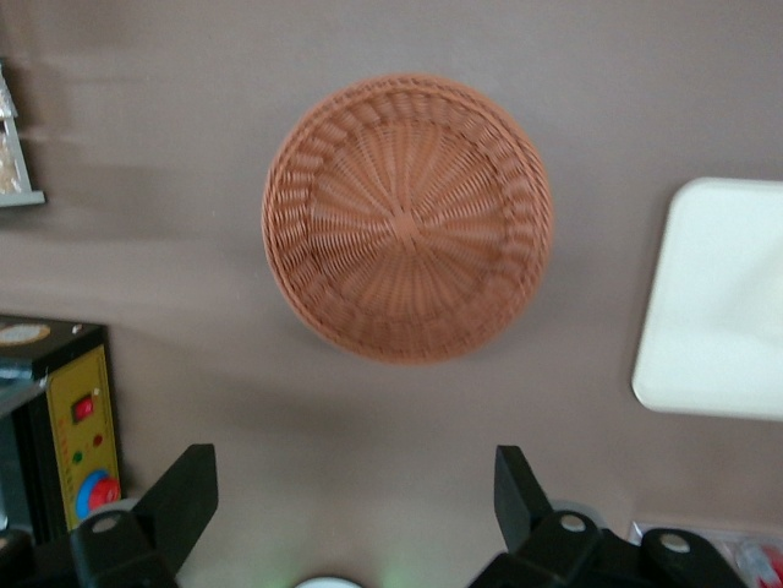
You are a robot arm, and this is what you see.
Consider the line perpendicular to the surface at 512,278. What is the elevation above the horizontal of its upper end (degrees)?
around 37°
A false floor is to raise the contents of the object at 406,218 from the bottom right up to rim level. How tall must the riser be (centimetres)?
around 4.9 cm
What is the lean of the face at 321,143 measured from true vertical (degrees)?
around 35°
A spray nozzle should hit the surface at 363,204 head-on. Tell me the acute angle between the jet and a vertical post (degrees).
around 1°
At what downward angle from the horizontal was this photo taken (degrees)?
around 75°
